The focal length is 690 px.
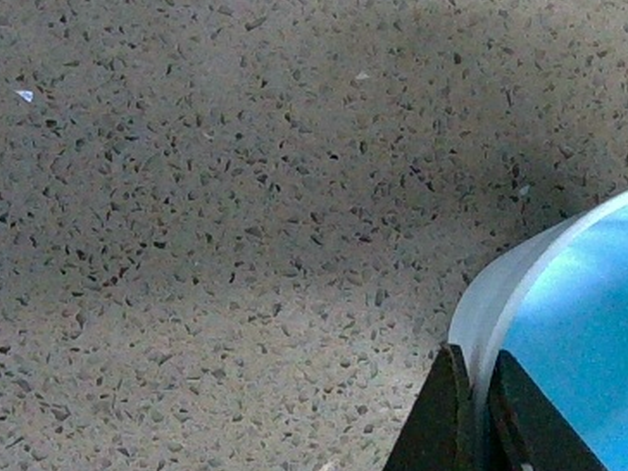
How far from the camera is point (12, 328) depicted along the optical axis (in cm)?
16.9

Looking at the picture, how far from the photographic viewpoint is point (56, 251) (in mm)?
170

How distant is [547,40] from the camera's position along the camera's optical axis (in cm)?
18.2

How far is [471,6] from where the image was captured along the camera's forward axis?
0.181 metres

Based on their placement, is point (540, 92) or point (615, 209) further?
point (540, 92)

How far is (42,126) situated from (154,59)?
0.031m

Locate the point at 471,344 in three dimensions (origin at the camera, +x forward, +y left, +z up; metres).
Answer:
(0.107, -0.025, -0.017)

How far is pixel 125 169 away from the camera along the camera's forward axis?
0.566 feet

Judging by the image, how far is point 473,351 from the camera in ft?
0.330

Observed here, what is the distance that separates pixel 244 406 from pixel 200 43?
0.090 m

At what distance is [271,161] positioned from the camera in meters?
0.175

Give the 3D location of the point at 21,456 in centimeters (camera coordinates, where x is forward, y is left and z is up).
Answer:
(16.7, 6.6, -5.0)

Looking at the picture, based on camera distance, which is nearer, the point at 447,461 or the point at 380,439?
the point at 447,461

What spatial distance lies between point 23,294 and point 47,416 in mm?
29

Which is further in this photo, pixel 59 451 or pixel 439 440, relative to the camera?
pixel 59 451

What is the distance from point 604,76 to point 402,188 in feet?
0.216

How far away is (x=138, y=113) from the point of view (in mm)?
174

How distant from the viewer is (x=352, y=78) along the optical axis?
0.177 meters

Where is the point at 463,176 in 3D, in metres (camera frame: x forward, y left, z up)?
(0.177, -0.039, 0.015)

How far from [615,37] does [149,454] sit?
0.163 metres

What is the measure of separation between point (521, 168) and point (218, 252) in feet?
0.267
